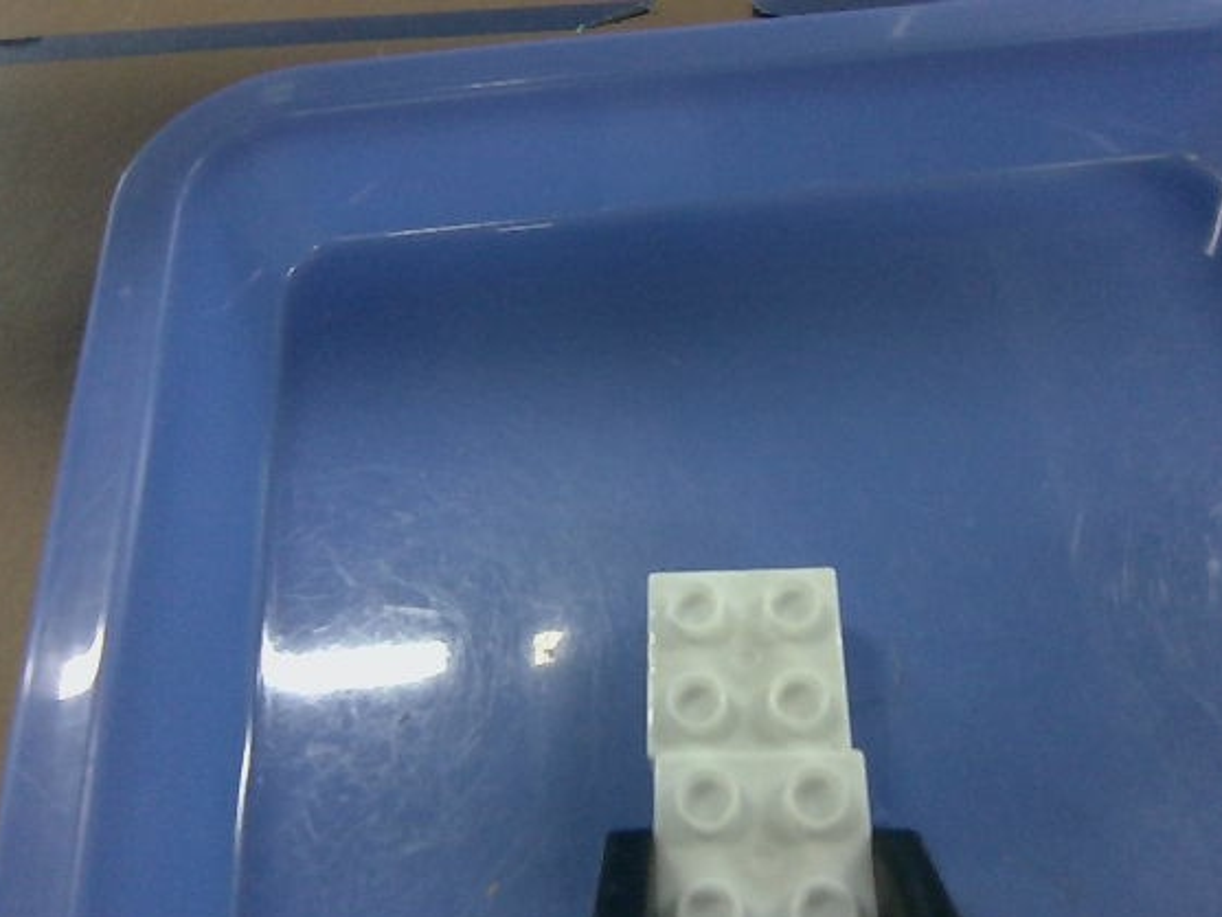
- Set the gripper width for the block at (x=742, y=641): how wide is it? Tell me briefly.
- Somewhere near 0.031 meters.
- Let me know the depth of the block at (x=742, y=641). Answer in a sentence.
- It's about 0.167 meters away.
